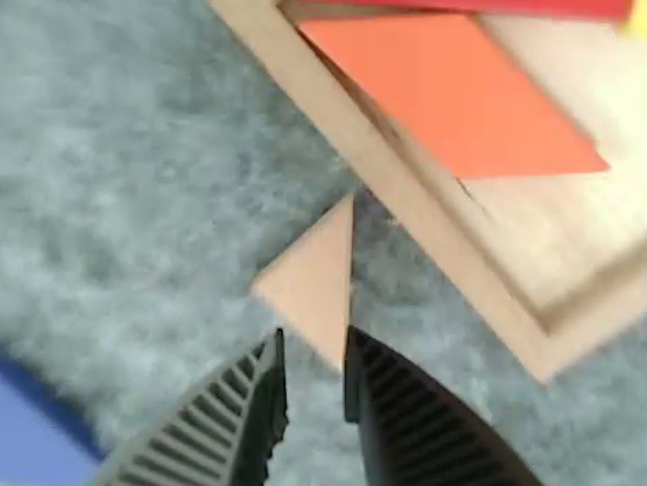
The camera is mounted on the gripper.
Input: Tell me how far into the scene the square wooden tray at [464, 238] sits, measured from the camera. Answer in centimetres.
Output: Looks like 15 centimetres.
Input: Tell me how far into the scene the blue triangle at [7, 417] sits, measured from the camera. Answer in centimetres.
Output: Looks like 17 centimetres.
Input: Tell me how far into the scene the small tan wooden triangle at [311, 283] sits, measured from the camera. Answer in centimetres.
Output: Looks like 15 centimetres.
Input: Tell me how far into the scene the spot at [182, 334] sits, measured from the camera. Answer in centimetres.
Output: Looks like 17 centimetres.
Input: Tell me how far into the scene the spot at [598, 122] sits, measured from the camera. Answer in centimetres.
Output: Looks like 14 centimetres.
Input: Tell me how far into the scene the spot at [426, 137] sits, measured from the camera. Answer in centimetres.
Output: Looks like 14 centimetres.
